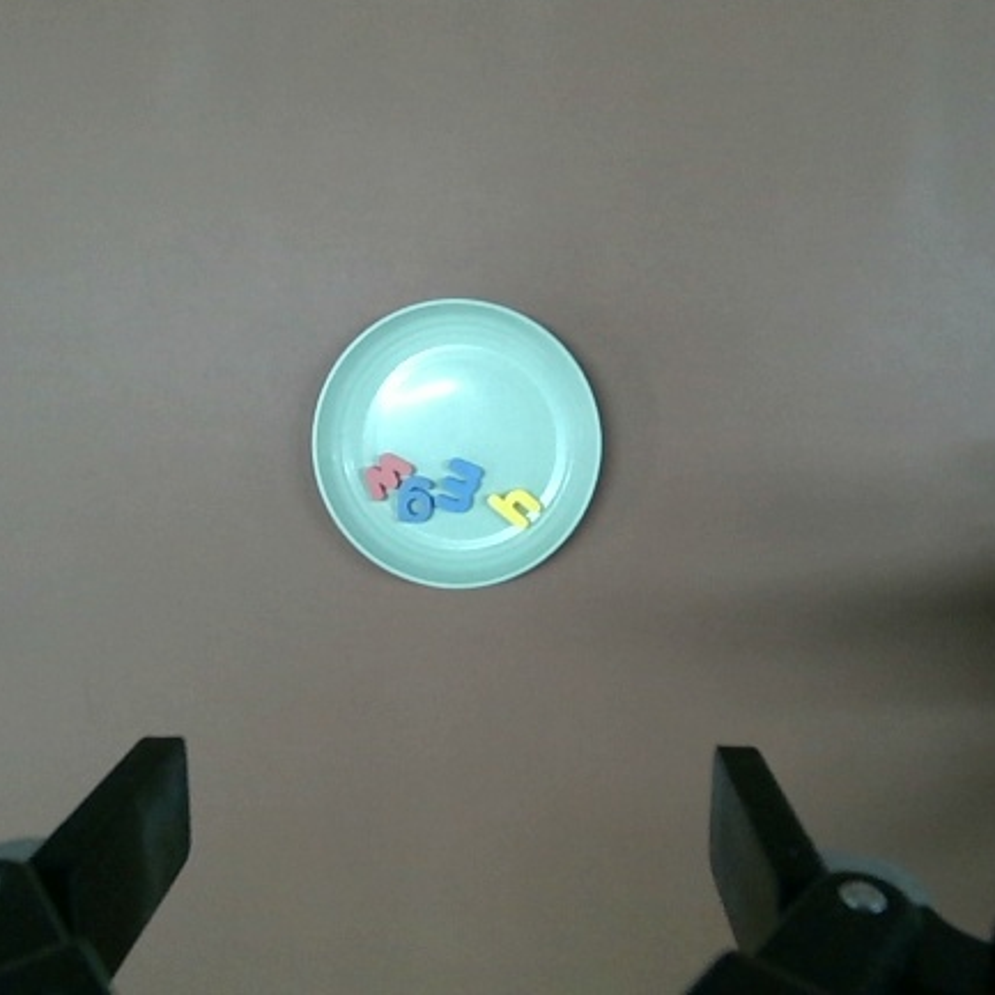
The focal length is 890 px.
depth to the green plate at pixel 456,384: 63.2 cm
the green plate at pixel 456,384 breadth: 20.1 cm
